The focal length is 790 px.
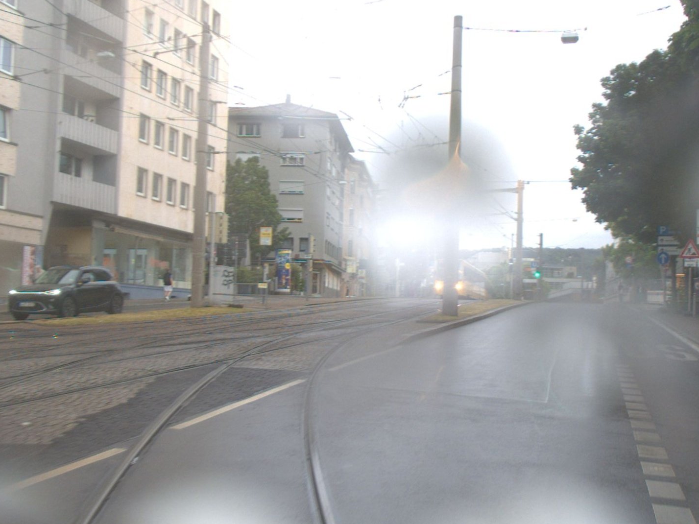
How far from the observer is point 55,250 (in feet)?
132

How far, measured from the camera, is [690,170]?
1281 inches

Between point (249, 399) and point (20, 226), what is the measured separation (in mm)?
28610

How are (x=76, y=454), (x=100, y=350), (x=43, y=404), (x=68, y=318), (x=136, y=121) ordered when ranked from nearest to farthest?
1. (x=76, y=454)
2. (x=43, y=404)
3. (x=100, y=350)
4. (x=68, y=318)
5. (x=136, y=121)

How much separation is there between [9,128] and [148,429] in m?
30.2

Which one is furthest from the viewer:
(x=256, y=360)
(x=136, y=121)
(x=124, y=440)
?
(x=136, y=121)

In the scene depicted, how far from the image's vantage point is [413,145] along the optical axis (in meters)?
27.4

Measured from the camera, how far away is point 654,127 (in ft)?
110

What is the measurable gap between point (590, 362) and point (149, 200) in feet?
107

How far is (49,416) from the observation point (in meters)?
7.83

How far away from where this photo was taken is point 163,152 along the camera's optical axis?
44377mm

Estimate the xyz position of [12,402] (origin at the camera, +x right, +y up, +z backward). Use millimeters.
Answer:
(-3681, -1469, -8648)

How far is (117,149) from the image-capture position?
1575 inches

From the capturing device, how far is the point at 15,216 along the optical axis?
111ft

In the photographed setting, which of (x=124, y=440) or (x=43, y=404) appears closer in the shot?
(x=124, y=440)

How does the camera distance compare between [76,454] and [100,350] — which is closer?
[76,454]

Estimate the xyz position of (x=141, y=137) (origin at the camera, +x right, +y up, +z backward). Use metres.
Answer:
(-11.08, 6.30, -42.15)

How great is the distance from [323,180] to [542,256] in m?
23.1

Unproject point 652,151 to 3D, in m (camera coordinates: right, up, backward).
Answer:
(13.93, 4.87, -36.34)

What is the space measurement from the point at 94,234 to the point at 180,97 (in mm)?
10337

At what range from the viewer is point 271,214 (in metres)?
72.8

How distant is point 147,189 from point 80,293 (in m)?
19.4

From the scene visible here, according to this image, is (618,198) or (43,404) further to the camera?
(618,198)
